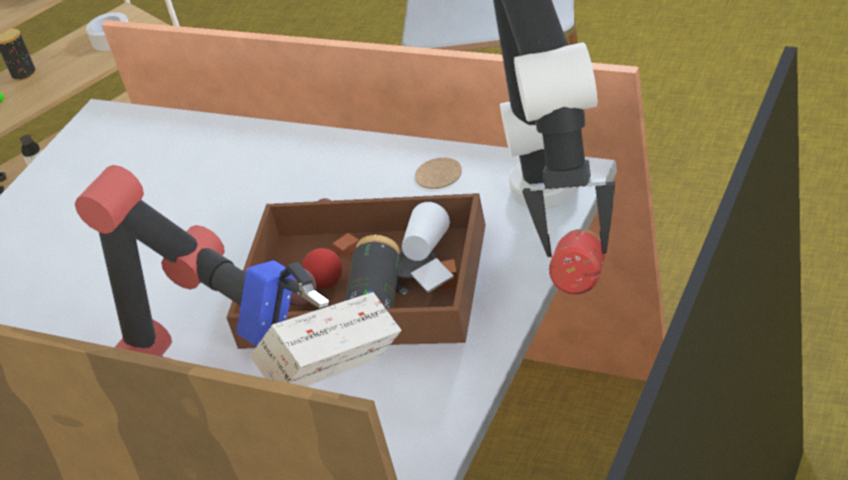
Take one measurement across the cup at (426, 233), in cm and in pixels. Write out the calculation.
True size: about 6.0 cm
Endpoints: (410, 221), (437, 241)
Apparent size = sqrt((437 - 410)^2 + (241 - 221)^2) = 34 px
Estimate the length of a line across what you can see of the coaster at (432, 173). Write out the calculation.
True size: about 9.0 cm
Endpoints: (415, 173), (461, 173)
Apparent size = 461 - 415 = 46 px
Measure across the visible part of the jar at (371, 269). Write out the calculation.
True size: about 8.0 cm
Endpoints: (351, 266), (397, 274)
Apparent size = sqrt((397 - 351)^2 + (274 - 266)^2) = 47 px
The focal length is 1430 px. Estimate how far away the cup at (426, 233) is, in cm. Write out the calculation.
Depth = focal length * true size / apparent size = 1430 * 6.0 / 34 = 252.4 cm
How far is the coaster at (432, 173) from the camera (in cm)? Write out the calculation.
Depth = focal length * true size / apparent size = 1430 * 9.0 / 46 = 279.8 cm
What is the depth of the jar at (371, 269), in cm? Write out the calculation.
Depth = focal length * true size / apparent size = 1430 * 8.0 / 47 = 243.4 cm
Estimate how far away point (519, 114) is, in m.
2.480
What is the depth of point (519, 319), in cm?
237.9
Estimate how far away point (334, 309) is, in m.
2.076
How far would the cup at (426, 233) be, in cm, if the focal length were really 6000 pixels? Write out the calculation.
Depth = focal length * true size / apparent size = 6000 * 6.0 / 34 = 1058.8 cm
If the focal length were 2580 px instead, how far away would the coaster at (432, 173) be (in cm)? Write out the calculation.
Depth = focal length * true size / apparent size = 2580 * 9.0 / 46 = 504.8 cm
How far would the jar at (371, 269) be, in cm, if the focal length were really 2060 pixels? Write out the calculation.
Depth = focal length * true size / apparent size = 2060 * 8.0 / 47 = 350.6 cm
